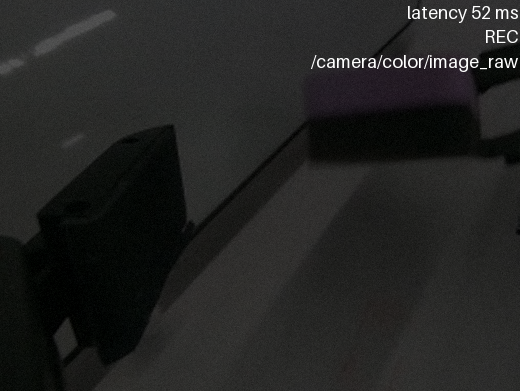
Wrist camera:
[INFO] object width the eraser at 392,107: 3 cm
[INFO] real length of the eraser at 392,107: 5 cm
